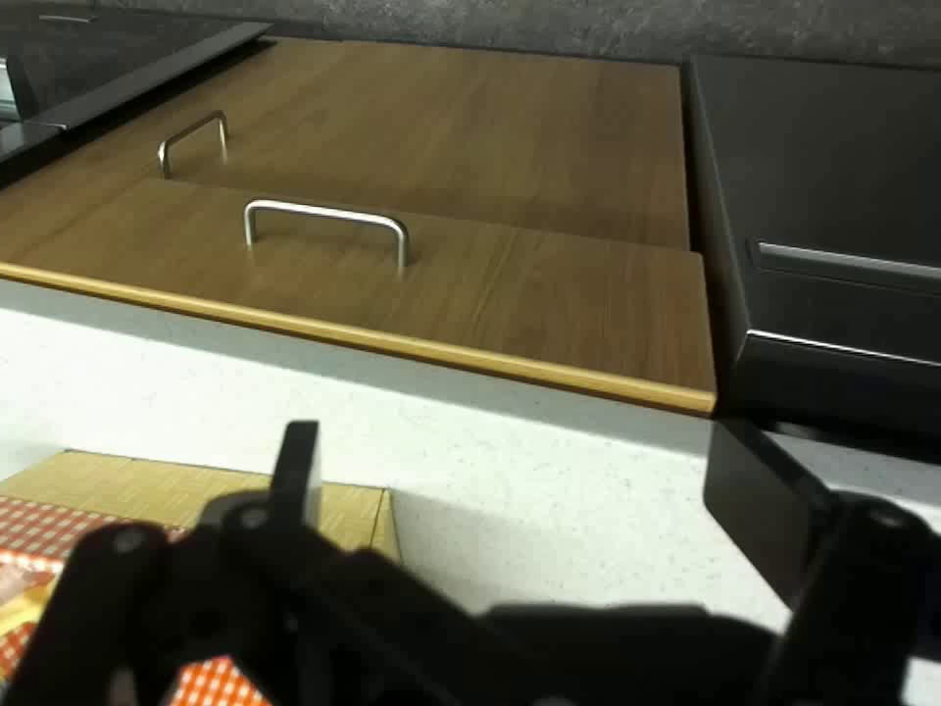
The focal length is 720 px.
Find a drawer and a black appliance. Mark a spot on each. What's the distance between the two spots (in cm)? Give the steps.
Drawer: at (562, 310), depth ≈ 40.4 cm
Black appliance: at (845, 150), depth ≈ 57.2 cm
Gap in the image plane ≈ 30.3 cm
Depth gap = 57.2 - 40.4 = 16.8 cm
Total distance = sqrt(gap in the image plane^2 + depth gap^2) = sqrt(30.3^2 + 16.8^2) = 34.6 cm
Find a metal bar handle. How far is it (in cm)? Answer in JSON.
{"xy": [13, 99], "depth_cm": 66.2}
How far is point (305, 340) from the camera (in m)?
0.381
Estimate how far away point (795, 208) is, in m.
0.469
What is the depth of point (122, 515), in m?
0.379
